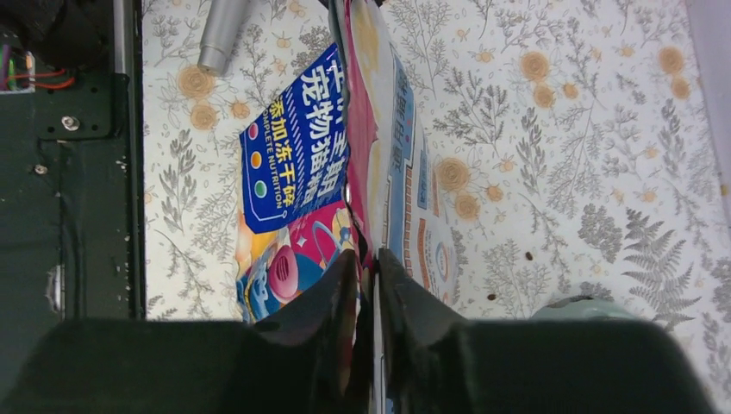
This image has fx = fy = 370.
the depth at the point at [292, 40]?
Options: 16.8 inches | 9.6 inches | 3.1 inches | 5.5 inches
16.8 inches
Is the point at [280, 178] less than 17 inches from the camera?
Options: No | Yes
Yes
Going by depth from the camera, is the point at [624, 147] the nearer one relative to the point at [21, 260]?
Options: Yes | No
No
